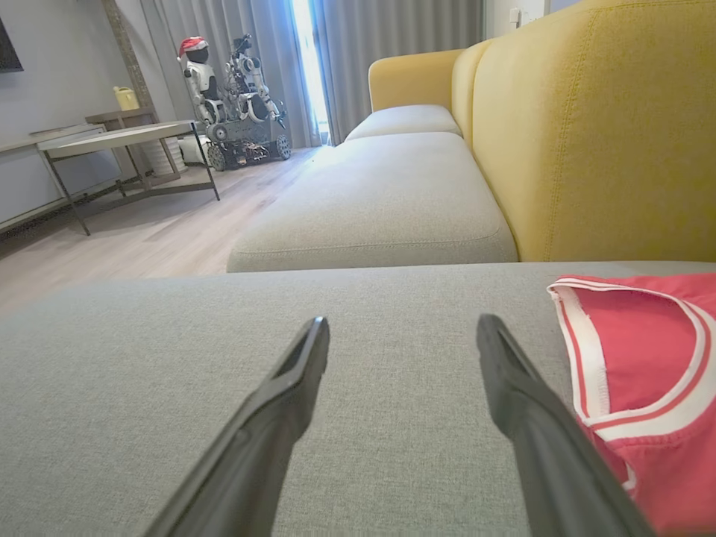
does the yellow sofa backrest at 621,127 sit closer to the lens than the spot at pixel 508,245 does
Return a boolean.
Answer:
true
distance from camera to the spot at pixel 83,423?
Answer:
311 millimetres
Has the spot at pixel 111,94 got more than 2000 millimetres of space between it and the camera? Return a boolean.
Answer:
true
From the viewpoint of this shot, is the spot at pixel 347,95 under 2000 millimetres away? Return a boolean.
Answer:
false
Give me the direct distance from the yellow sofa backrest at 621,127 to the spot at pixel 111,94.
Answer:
3645 millimetres
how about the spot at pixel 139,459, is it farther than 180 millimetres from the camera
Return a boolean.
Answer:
true
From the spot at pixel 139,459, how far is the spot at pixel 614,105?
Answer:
637 millimetres
